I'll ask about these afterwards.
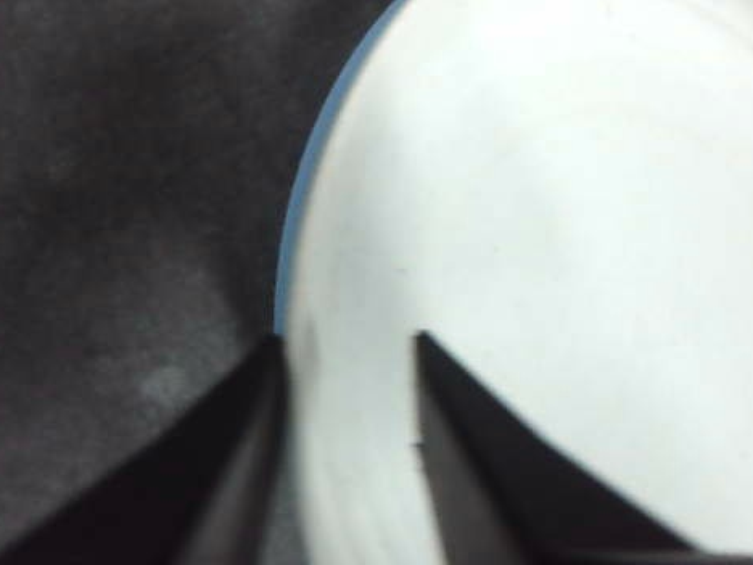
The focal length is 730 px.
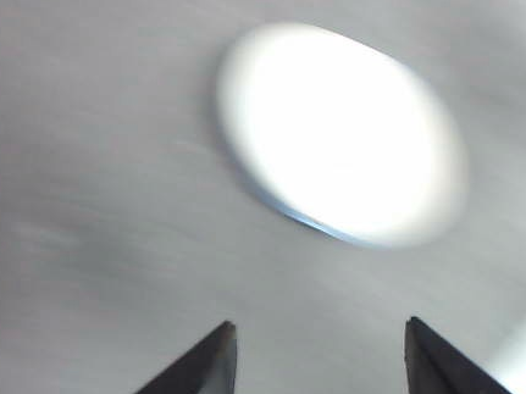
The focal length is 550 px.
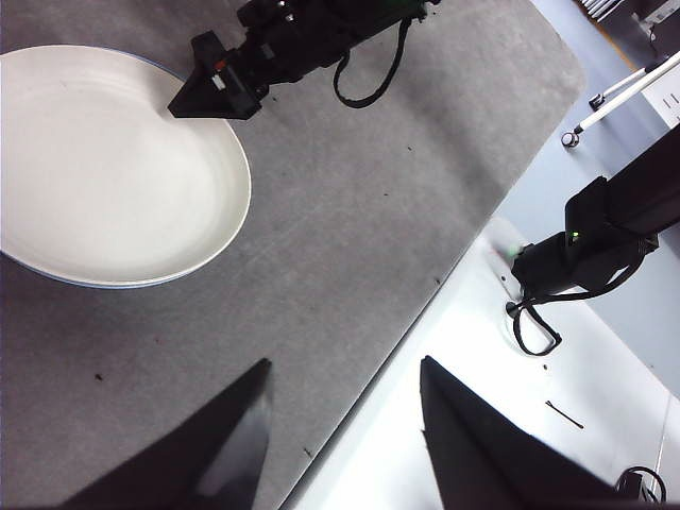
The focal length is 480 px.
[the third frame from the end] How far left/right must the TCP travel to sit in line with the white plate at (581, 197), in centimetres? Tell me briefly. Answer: Something like 5.7 centimetres right.
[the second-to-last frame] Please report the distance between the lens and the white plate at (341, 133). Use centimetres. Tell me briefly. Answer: The depth is 49.7 centimetres.
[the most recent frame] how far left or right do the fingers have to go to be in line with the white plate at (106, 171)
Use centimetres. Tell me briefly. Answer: Around 17.5 centimetres left.
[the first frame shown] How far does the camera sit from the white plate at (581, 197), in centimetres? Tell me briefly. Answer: Somewhere near 18.5 centimetres.
